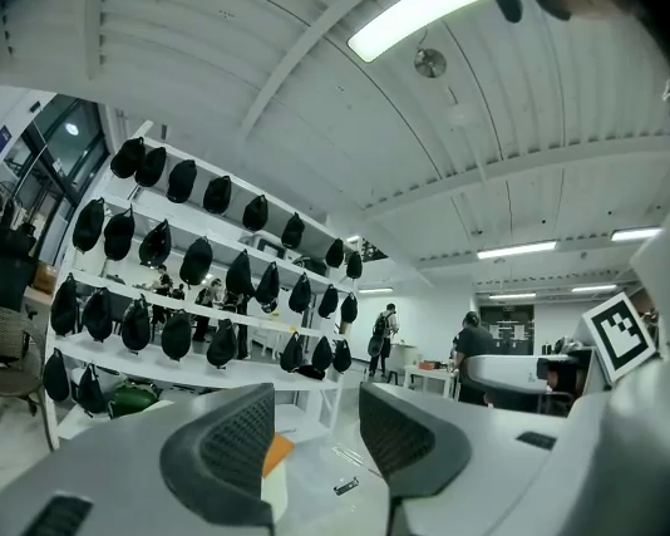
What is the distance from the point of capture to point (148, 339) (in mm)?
625

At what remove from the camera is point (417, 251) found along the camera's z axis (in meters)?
3.52

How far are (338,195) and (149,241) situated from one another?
2289 millimetres

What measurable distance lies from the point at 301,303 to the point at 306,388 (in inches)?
25.31

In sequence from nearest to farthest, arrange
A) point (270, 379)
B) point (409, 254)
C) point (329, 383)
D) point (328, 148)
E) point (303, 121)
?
point (270, 379)
point (329, 383)
point (303, 121)
point (328, 148)
point (409, 254)

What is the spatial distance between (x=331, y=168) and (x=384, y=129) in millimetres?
758

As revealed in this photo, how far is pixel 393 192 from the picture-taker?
2378 millimetres

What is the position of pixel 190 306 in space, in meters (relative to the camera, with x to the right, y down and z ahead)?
(-0.753, 0.189, 0.809)

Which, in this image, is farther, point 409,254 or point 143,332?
point 409,254

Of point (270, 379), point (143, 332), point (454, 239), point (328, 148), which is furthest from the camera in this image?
point (454, 239)

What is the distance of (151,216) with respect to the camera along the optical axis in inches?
28.22

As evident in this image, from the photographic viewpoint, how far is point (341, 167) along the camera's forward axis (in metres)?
2.14

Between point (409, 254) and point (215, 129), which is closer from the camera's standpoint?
point (215, 129)

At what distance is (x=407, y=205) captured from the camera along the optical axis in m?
2.30

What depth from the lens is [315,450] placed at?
111.3 cm

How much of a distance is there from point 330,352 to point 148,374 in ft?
3.73

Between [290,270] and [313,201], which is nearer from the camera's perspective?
[290,270]

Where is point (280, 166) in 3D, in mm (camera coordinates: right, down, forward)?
(-650, -1273, 2169)

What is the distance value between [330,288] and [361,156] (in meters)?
1.51

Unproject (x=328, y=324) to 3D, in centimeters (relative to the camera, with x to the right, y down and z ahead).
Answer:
(-6.6, 57.8, 187.3)

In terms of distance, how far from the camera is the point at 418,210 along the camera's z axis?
2.51m

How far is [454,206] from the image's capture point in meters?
2.29

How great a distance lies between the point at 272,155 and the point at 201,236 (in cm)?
161.9
